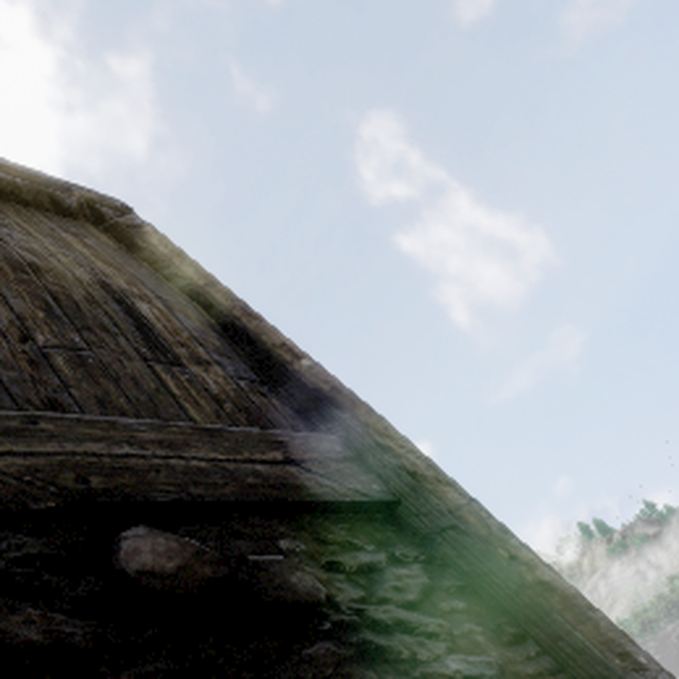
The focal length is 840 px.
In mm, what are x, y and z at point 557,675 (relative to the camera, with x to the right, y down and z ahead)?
(724, 1139, 2934)

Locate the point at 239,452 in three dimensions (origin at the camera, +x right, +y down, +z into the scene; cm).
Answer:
(-37, 41, 302)

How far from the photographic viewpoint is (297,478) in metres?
3.09

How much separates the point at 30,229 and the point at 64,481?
2036 millimetres

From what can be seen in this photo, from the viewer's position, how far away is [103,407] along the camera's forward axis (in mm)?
2851

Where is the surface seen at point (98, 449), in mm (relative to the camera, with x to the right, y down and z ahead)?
(-746, 341, 2518)

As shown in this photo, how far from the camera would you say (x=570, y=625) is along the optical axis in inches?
122

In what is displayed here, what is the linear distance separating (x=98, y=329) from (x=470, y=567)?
173 cm

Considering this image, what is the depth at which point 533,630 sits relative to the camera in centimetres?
309

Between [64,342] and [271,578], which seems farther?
[64,342]

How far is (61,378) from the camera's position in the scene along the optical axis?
2.85m

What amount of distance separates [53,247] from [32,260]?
14.1 inches

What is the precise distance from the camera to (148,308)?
3.79m

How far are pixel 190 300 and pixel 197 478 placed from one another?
1704mm

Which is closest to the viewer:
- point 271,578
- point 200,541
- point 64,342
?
point 271,578

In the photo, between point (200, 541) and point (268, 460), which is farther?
point (268, 460)

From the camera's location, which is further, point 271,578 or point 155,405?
point 155,405

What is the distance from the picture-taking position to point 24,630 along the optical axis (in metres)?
1.82

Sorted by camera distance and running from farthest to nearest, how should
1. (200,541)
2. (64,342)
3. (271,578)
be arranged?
(64,342) → (200,541) → (271,578)

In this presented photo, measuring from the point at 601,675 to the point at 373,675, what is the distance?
1.02m

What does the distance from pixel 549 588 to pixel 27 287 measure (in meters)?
2.33

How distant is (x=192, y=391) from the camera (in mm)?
3335

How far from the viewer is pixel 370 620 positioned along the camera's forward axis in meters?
2.63
